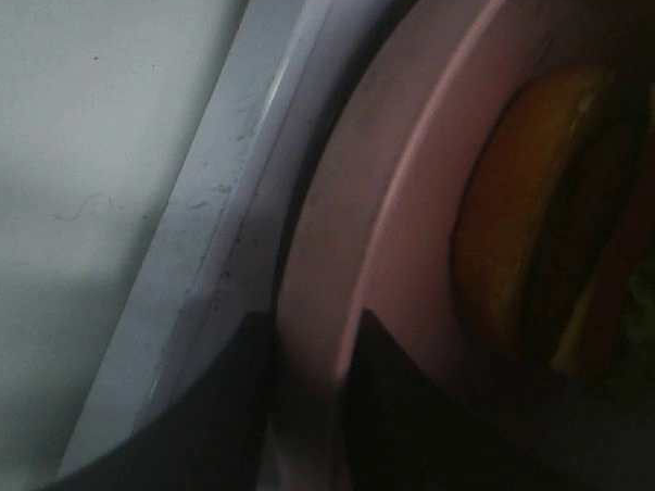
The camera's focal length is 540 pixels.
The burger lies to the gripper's right.
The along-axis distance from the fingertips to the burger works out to 0.03 m.
